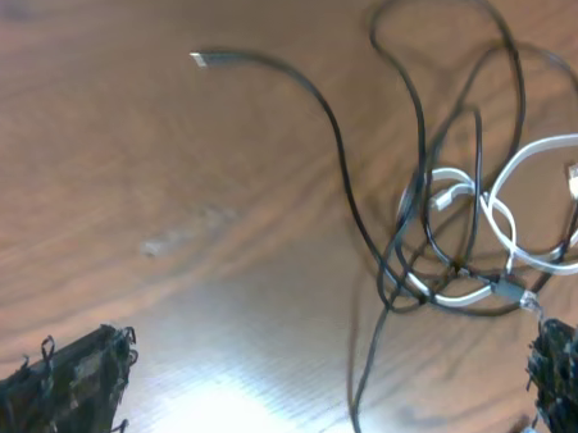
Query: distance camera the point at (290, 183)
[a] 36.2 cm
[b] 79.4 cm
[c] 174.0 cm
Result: [a] 36.2 cm
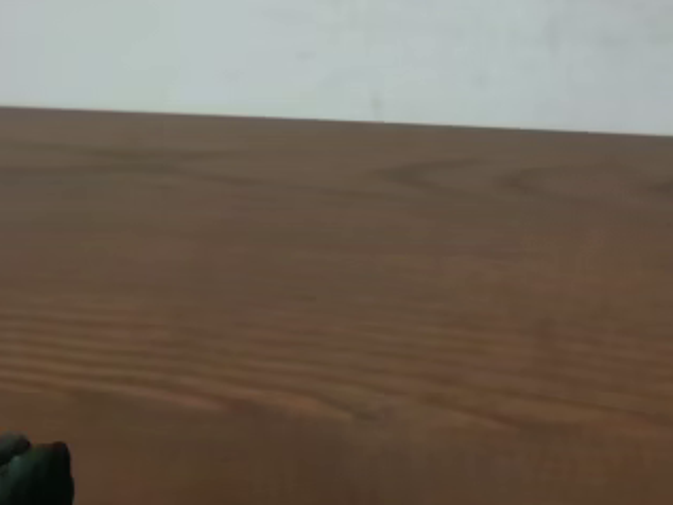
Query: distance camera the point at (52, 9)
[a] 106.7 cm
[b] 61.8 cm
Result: [b] 61.8 cm
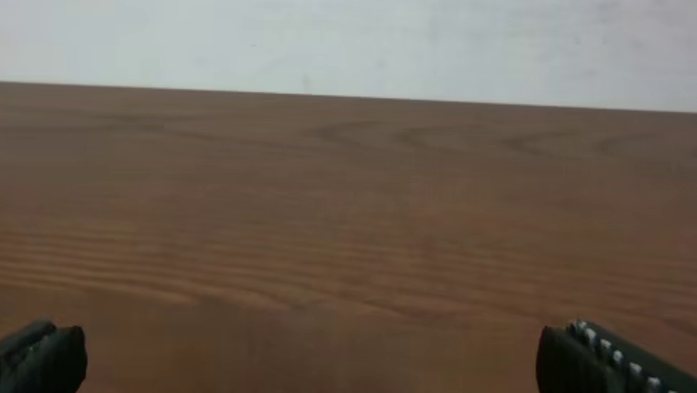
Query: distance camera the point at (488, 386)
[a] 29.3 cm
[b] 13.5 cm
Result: [a] 29.3 cm
